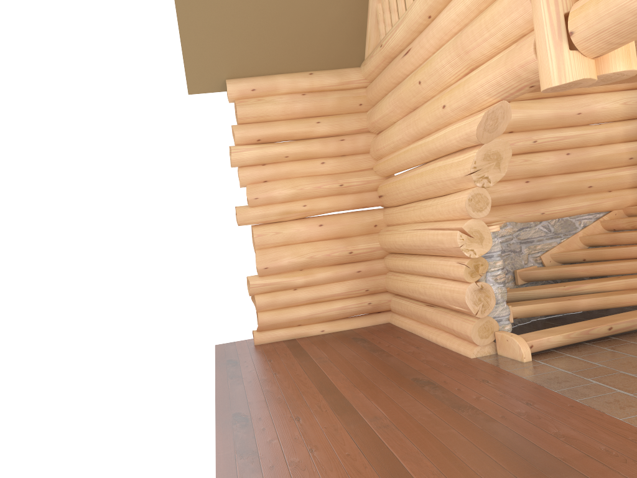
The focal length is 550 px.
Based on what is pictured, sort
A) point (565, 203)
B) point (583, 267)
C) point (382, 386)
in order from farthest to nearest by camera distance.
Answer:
point (565, 203)
point (583, 267)
point (382, 386)

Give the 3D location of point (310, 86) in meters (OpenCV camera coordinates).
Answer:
(-0.13, -2.54, 9.19)

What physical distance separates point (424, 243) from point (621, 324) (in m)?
2.50

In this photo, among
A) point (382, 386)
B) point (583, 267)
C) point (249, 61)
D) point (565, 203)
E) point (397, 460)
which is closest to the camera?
point (397, 460)

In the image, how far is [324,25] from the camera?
29.0ft

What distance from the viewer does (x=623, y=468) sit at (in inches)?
136

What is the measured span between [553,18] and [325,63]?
5.46 m

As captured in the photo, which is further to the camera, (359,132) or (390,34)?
(359,132)

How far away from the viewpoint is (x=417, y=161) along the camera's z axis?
763 centimetres

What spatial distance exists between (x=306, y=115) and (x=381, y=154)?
4.68ft

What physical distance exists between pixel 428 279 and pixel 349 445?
3.70 meters

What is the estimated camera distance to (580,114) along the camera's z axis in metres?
8.02

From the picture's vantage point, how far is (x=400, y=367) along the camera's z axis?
6517 mm

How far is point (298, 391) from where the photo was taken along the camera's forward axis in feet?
20.1

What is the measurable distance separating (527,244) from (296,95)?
435cm

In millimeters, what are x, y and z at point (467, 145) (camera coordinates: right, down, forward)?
(1661, -1044, 6152)

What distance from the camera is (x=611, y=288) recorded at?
23.6 feet

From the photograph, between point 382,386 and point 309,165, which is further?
point 309,165

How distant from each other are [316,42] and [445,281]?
4513 millimetres

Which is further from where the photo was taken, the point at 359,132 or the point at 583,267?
the point at 359,132

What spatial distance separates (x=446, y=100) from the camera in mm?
6260

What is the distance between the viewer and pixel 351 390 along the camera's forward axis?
5877mm

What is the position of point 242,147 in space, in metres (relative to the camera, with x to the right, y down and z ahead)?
(-1.23, -1.49, 8.97)
